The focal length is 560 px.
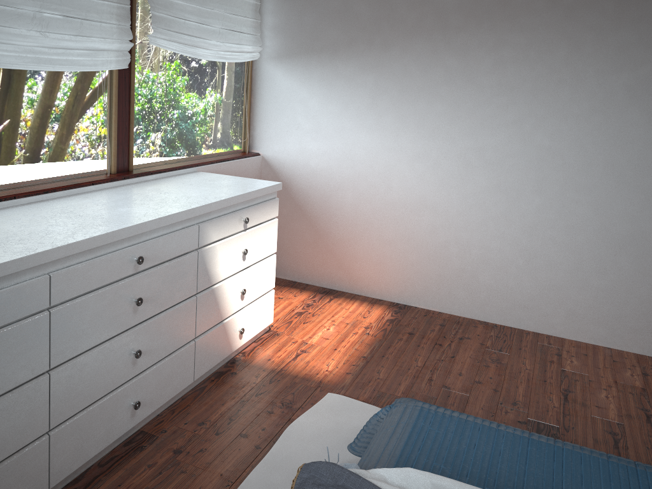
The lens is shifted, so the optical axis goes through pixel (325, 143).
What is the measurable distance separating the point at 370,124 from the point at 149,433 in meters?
2.25

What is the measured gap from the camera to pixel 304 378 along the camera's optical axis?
2749mm

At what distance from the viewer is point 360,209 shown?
12.6 feet

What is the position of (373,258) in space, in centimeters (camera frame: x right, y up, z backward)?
(33, -80, -384)

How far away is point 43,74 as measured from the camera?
2506 mm

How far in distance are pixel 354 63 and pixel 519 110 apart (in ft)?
3.68

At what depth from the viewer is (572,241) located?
10.9 feet

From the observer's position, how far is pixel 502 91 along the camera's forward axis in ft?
11.2

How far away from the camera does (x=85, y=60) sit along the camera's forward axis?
102 inches

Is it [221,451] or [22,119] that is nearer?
[221,451]

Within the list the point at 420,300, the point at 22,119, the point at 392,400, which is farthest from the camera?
the point at 420,300

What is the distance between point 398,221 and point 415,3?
145 cm

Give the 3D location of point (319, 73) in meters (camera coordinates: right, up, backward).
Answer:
(-0.04, 0.49, -3.90)

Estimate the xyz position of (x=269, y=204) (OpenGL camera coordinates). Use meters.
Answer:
(-0.31, -0.34, -3.06)

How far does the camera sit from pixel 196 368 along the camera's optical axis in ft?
8.41

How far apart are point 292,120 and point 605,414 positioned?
2546 millimetres

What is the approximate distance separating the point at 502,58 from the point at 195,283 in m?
2.22

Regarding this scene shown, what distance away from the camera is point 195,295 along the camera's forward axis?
2.53 m

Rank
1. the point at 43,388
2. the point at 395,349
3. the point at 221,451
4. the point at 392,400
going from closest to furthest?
the point at 43,388
the point at 221,451
the point at 392,400
the point at 395,349

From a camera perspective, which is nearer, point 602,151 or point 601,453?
point 601,453

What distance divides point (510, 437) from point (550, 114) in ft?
6.55

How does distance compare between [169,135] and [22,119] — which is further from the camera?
[169,135]

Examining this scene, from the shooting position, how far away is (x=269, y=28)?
13.3 ft
